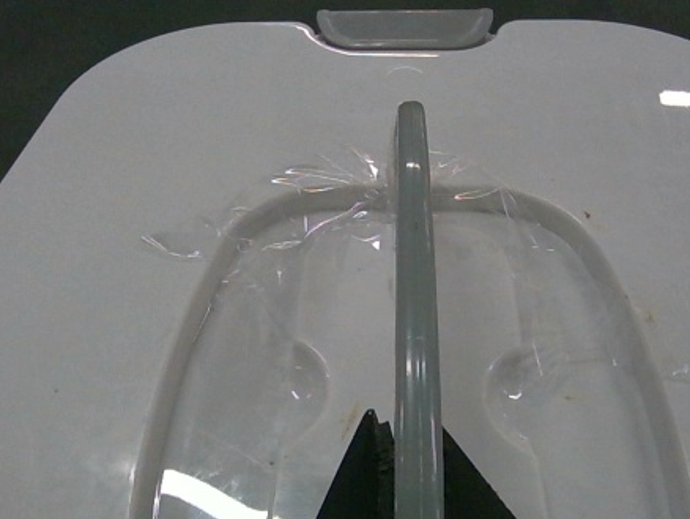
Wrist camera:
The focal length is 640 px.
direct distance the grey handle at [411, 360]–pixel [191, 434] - 6.0 cm
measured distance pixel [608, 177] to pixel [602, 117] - 2.6 cm
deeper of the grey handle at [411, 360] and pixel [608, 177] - pixel [608, 177]
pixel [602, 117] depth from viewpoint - 18.5 cm
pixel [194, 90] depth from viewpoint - 20.2 cm
